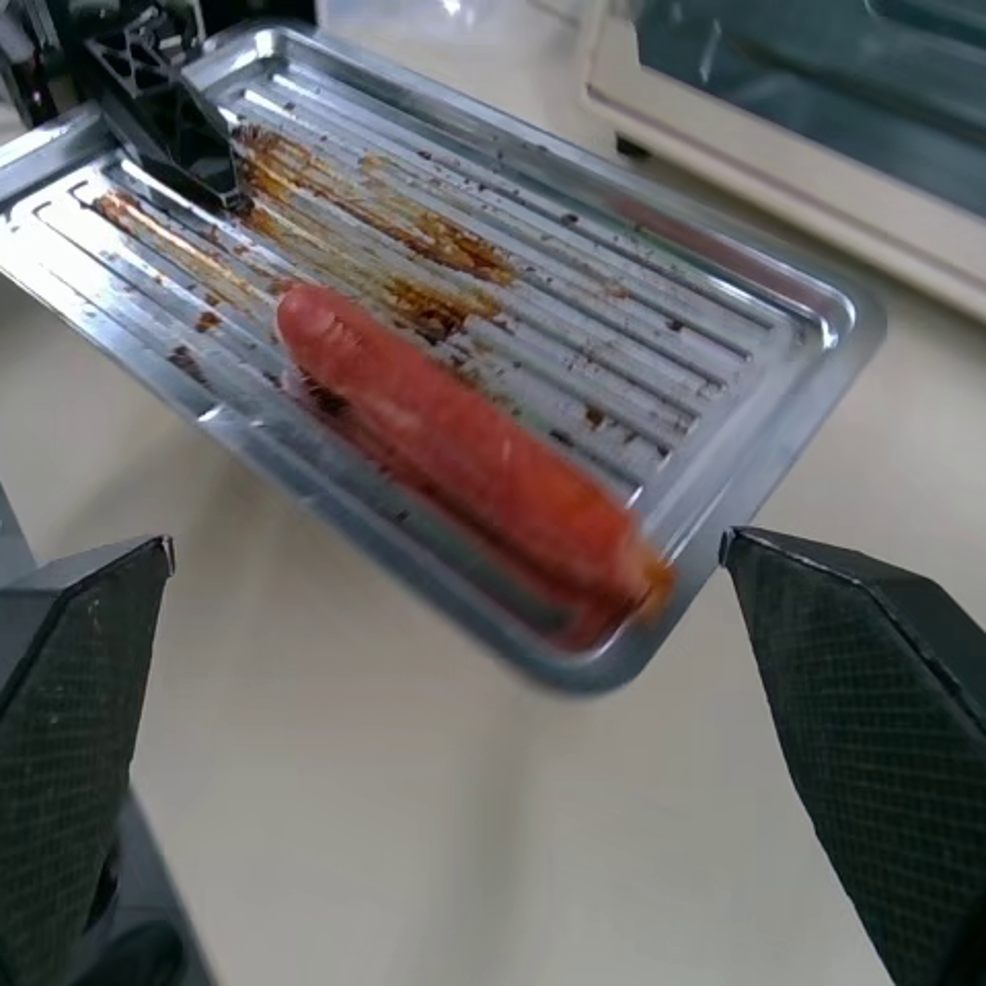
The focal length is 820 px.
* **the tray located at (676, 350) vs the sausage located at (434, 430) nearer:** The sausage.
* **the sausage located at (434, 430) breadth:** 2.3cm.
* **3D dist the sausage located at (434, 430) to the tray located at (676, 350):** 7.3cm.
